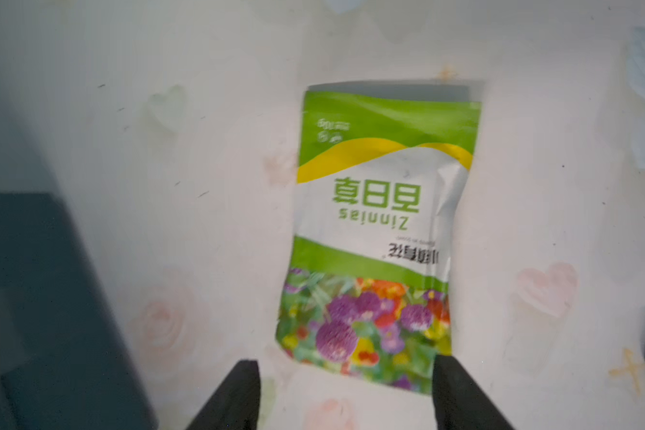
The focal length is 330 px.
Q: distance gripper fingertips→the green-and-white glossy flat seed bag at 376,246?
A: About 0.133 m straight-line.
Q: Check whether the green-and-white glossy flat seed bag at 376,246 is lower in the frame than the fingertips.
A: No.
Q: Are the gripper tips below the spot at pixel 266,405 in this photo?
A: No.
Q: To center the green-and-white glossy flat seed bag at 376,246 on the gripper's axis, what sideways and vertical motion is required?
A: Go 0.027 m right and 0.049 m down.
